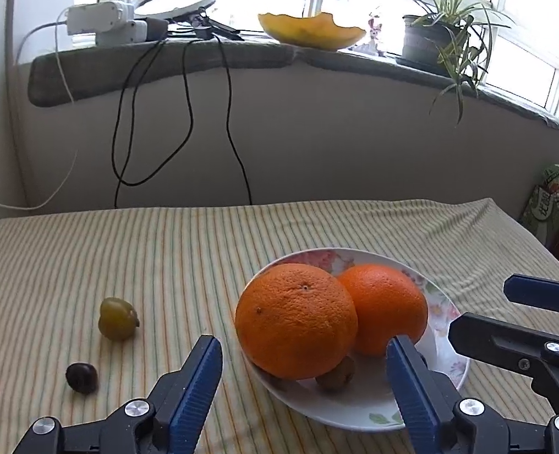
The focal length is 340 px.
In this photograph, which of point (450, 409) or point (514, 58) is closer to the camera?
point (450, 409)

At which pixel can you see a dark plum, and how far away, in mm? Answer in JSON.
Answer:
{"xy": [81, 377], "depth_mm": 185}

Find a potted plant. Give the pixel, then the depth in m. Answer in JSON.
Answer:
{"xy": [438, 37], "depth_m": 0.485}

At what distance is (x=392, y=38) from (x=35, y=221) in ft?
4.306

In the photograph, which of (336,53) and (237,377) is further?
(336,53)

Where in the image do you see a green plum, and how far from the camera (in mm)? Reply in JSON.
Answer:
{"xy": [117, 319], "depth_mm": 227}

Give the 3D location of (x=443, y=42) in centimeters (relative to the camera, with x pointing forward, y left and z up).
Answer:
(47.9, -27.8, 33.2)

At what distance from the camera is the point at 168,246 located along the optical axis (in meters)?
0.338

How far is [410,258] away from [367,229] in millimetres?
67

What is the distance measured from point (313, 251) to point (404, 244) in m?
0.145

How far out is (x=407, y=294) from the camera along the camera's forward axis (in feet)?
0.694

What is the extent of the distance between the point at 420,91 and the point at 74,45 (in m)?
0.610

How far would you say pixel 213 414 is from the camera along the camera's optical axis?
19.1cm

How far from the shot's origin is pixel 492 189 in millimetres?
714

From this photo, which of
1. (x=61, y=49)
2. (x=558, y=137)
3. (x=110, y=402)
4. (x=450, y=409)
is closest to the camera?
(x=450, y=409)

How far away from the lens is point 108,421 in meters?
0.067

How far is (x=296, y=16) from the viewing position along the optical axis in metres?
0.447

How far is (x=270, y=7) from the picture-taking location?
1082 millimetres

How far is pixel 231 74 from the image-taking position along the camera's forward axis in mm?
463

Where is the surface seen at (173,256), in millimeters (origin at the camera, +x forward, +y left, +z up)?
(327, 107, -28)

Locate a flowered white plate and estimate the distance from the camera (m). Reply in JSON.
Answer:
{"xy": [355, 420], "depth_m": 0.168}

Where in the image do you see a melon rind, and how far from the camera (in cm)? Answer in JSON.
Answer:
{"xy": [311, 30], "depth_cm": 46.1}
